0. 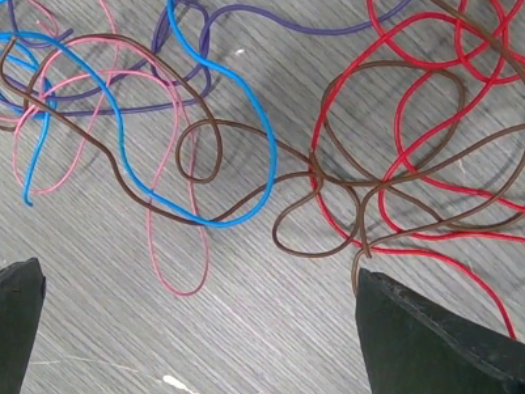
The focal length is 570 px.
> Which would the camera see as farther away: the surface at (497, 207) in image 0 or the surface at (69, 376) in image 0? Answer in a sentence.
Of the surface at (497, 207) in image 0 and the surface at (69, 376) in image 0, the more remote from the camera is the surface at (69, 376) in image 0.
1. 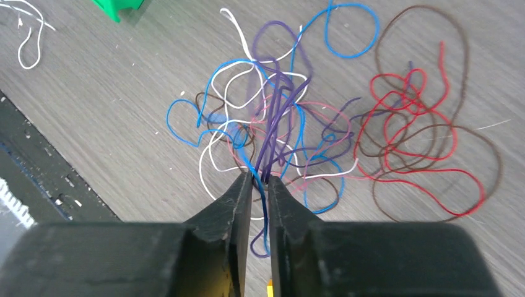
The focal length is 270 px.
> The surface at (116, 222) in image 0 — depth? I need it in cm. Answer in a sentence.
The z-distance from the camera to the surface at (116, 222) in image 0 is 25.8 cm.
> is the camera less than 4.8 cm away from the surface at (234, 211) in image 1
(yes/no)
no
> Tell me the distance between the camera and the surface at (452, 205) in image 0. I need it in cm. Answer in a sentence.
The estimated depth of the surface at (452, 205) in image 0 from the camera is 23.3 cm.
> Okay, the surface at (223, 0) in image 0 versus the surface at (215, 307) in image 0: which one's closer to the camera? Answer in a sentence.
Of the two, the surface at (223, 0) in image 0 and the surface at (215, 307) in image 0, the one nearest the camera is the surface at (223, 0) in image 0.
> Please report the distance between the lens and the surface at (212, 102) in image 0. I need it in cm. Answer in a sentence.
The surface at (212, 102) in image 0 appears at a camera distance of 23.4 cm.
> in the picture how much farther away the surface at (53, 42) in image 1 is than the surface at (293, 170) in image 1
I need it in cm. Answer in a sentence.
The surface at (53, 42) in image 1 sits deeper in the scene than the surface at (293, 170) in image 1, by 6.2 cm.
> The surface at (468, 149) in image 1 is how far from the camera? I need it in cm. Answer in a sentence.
From where the picture was taken, the surface at (468, 149) in image 1 is about 27.0 cm away.
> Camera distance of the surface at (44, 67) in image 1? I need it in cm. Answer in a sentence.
The distance between the camera and the surface at (44, 67) in image 1 comes out to 37.8 cm.
